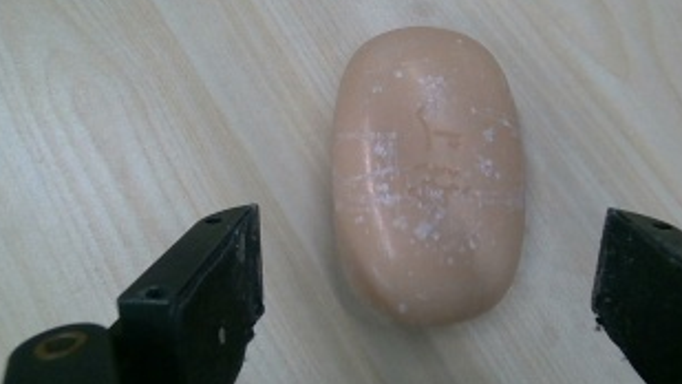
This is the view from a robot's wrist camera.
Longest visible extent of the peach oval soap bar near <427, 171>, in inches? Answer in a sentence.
The longest visible dimension of the peach oval soap bar near <427, 171> is 3.6 inches.
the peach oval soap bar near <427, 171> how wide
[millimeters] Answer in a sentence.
The real width of the peach oval soap bar near <427, 171> is roughly 57 millimeters.
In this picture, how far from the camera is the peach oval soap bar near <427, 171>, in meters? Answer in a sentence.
The distance between the lens and the peach oval soap bar near <427, 171> is 0.135 meters.
